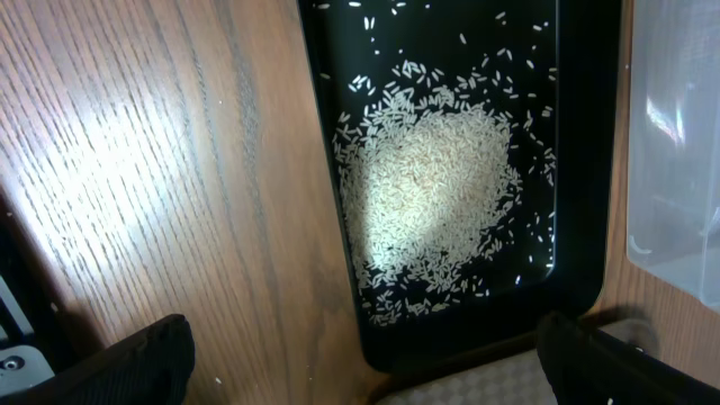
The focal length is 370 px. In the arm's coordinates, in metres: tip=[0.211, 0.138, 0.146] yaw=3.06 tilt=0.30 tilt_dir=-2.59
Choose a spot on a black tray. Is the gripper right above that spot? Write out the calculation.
Black tray: pixel (408, 344)
Spot straight below the gripper: (304, 189)
Offset right in the picture ≈ 0.075 m
Offset up in the picture ≈ -0.124 m
Picture right, in the arm's axes = (cos(yaw), sin(yaw)) = (cos(3.06), sin(3.06)) = (-0.997, 0.082)
Picture up, in the arm's axes = (-sin(yaw), cos(yaw)) = (-0.082, -0.997)
Move = offset right * picture right + offset up * picture up = 0.075 * (-0.997, 0.082) + (-0.124) * (-0.082, -0.997) = (-0.065, 0.130) m
Target = tip + move = (0.211, 0.138) + (-0.065, 0.130) = (0.146, 0.268) m
Distance to move = sqrt((-0.065)^2 + 0.130^2) = 0.145 m
Lined up (within 0.02 m)? 0.145 >= 0.02, so no
